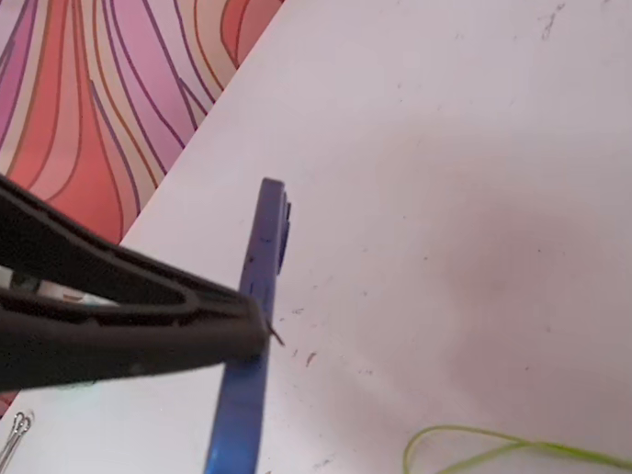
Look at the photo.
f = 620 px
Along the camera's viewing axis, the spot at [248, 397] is 0.10 m out.
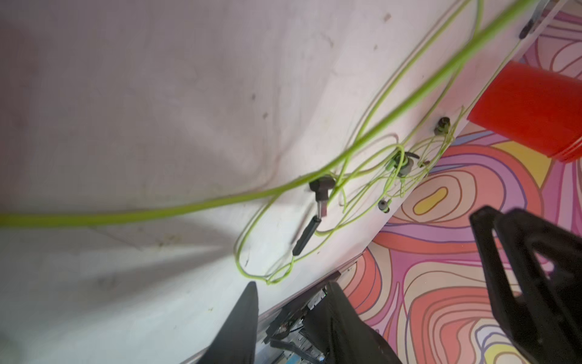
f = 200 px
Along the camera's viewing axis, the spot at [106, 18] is 0.03 m out.
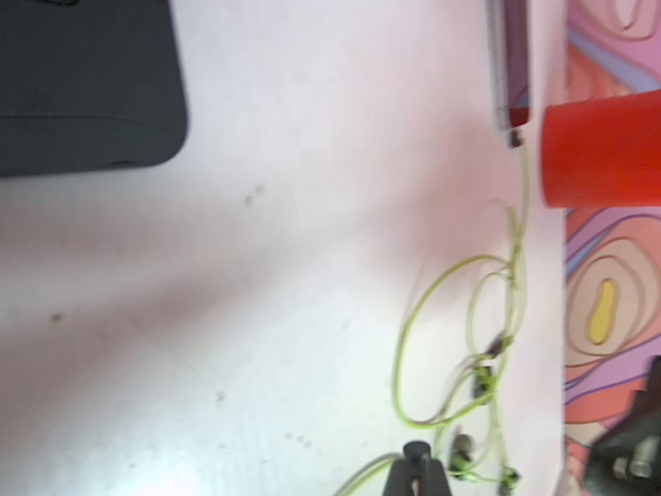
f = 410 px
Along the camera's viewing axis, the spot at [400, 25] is 0.19 m out.
